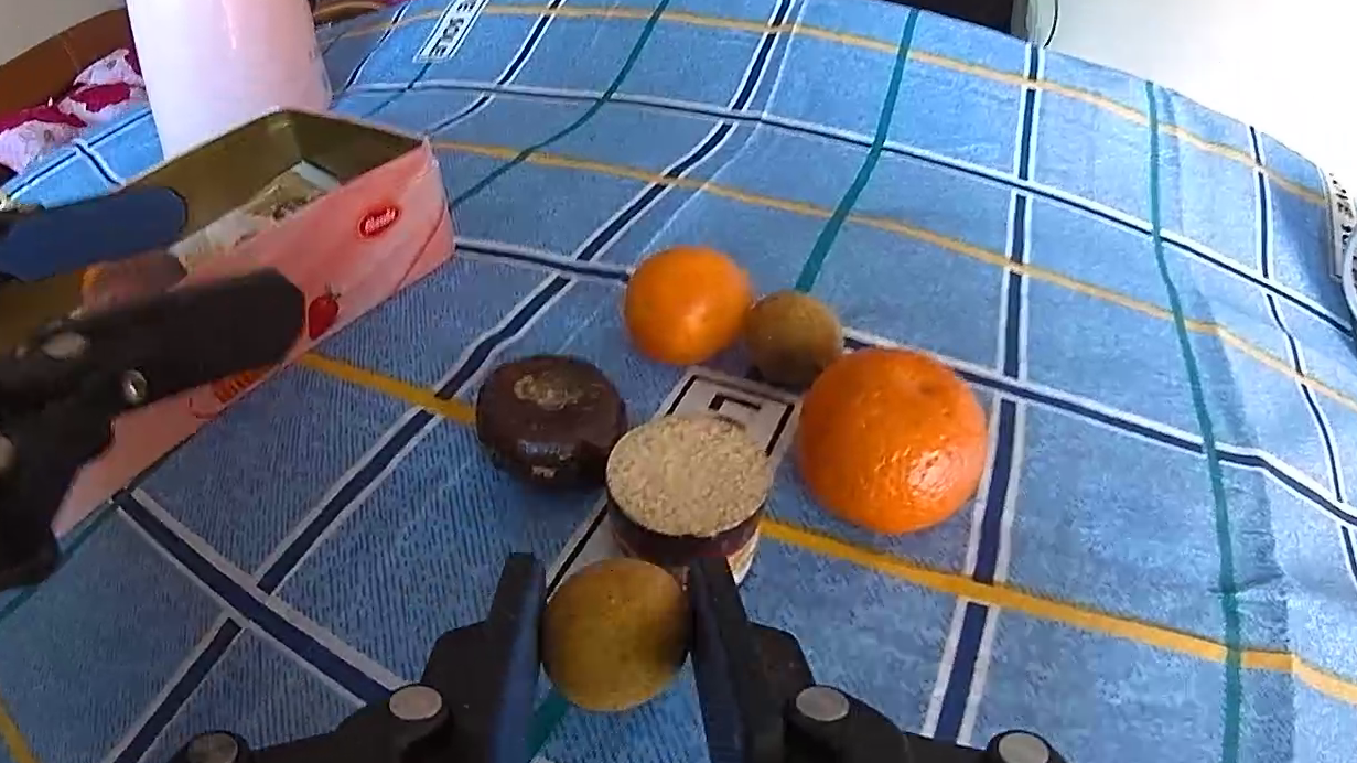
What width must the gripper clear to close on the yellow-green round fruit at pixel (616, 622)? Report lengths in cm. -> 2.3 centimetres
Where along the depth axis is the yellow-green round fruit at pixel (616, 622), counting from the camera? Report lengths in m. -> 0.096 metres
